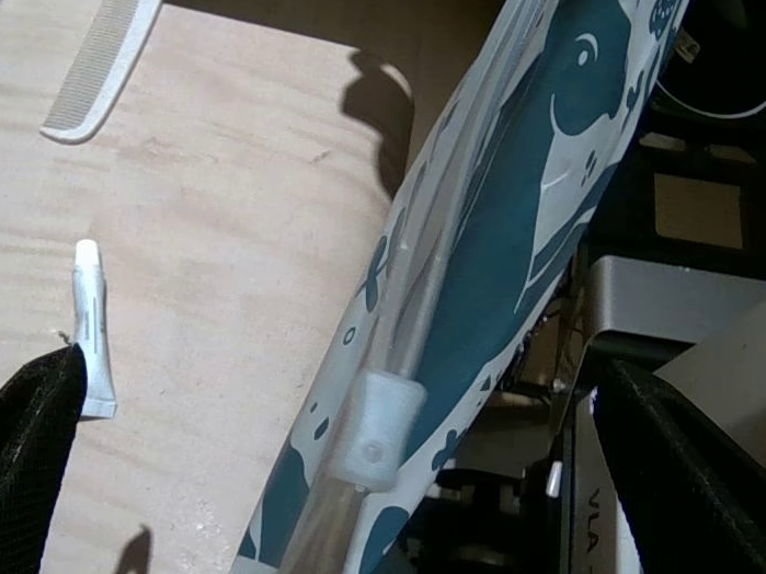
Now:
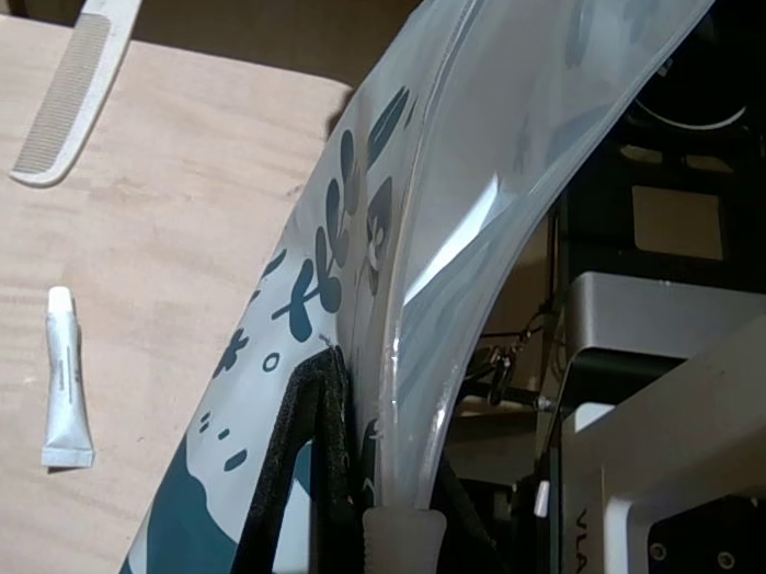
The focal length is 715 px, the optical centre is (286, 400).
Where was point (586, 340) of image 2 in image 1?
[604, 323]
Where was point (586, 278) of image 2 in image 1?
[605, 262]
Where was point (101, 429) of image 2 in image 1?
[124, 381]
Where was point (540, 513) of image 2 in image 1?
[552, 493]
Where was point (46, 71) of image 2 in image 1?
[78, 30]
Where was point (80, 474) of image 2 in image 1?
[102, 425]
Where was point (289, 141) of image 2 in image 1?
[317, 108]
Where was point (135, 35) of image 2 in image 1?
out of view
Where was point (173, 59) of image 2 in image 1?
[204, 24]
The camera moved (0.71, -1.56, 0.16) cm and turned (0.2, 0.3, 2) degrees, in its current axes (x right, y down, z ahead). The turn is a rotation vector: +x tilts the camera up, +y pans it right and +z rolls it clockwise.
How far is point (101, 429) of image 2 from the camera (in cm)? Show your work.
In image 1: (124, 381)
Lens distortion: small
Without the rotation = (124, 381) rotated by (-0.2, -0.3, -2) degrees = (120, 389)
Shift in y = 389 − 429 = -40 px
Pixels from centre = 389 − 400 = -11 px
Depth = (focal length × move down − pixels from centre × move ahead) / shift = (715 × (-1.56) − (-11) × 0.16) / (-40) = (-1115.4 − (-1.76)) / (-40) = -1113.64 / (-40) = 27.8 cm
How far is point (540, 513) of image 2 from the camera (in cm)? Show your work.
In image 1: (552, 493)
Lens distortion: small
Without the rotation = (552, 493) rotated by (-0.2, -0.3, -2) degrees = (551, 486)
Shift in y = 486 − 513 = -27 px
Pixels from centre = 486 − 400 = 86 px
Depth = (focal length × move down − pixels from centre × move ahead) / shift = (715 × (-1.56) − 86 × 0.16) / (-27) = (-1115.4 − 13.76) / (-27) = -1129.16 / (-27) = 41.8 cm
